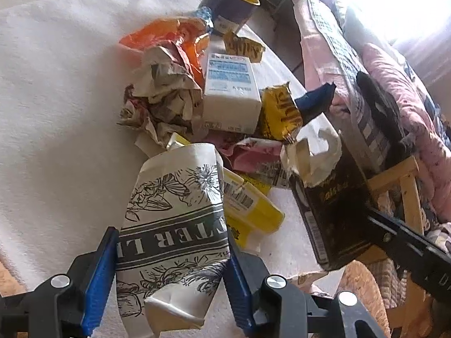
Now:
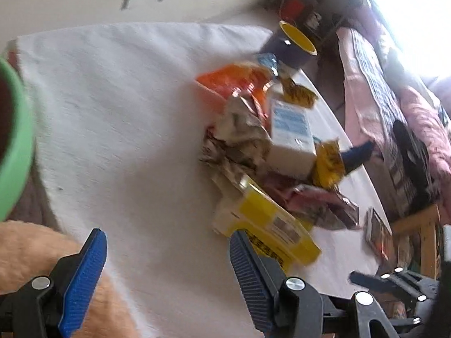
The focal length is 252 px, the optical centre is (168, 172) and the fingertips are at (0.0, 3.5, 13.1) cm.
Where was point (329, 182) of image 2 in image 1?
[283, 132]
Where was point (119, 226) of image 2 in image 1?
[31, 211]
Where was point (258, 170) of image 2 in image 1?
[194, 129]
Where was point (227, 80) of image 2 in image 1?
[153, 37]
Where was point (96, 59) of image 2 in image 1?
[11, 38]
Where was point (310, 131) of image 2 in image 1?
[253, 78]
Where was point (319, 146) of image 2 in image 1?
[265, 93]
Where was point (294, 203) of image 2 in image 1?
[241, 161]
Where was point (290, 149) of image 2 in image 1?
[227, 97]
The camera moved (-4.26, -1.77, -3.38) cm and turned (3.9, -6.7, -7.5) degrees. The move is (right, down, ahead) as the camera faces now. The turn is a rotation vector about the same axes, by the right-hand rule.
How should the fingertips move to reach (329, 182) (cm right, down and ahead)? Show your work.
Same point in image 1: (283, 132)
Lens distortion: too large to triangulate
Estimated depth ≈ 22.9 cm
Right of the camera ≈ 17.2 cm
Down from the camera ≈ 1.1 cm
Offset = (right, down, depth) − fingertips = (17.2, 1.1, 22.9) − (0.0, 3.5, 13.1) = (17.2, -2.4, 9.8) cm
Between the fingers? no
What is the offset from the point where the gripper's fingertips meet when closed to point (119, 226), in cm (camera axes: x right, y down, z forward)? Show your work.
Same point in image 1: (31, 211)
Lens distortion: too large to triangulate
Estimated depth ≈ 20.4 cm
Right of the camera ≈ -4.1 cm
Down from the camera ≈ 4.5 cm
Offset = (right, down, depth) − fingertips = (-4.1, 4.5, 20.4) − (0.0, 3.5, 13.1) = (-4.1, 1.0, 7.3) cm
Between the fingers? no
